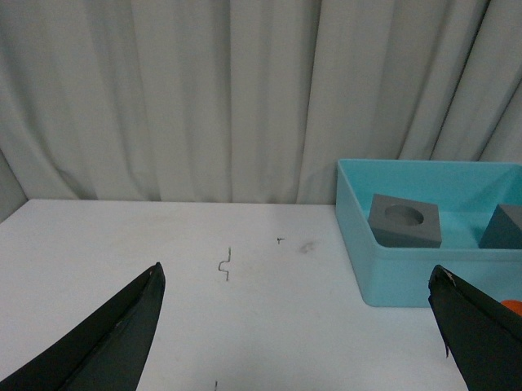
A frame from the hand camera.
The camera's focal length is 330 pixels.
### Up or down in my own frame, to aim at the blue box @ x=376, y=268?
Down.

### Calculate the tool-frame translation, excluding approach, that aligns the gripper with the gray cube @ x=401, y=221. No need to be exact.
182 mm right / 175 mm down.

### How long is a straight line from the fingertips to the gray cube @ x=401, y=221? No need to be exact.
Roughly 383 mm.

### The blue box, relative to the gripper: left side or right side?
Right.

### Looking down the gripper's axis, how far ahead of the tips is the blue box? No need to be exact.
Roughly 202 mm.

